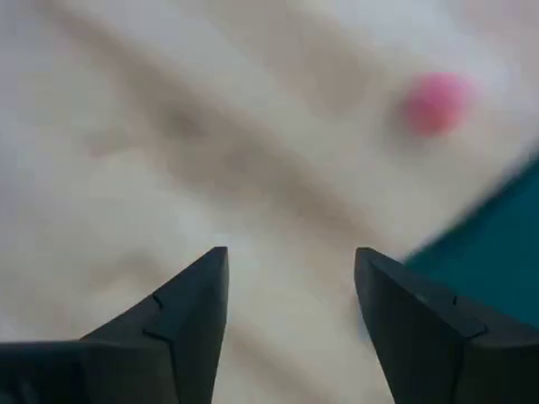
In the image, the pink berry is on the right.
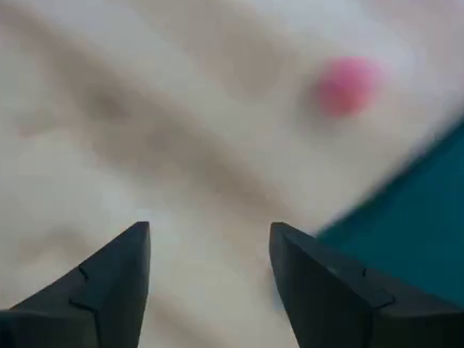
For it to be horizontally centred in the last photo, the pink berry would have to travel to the left.
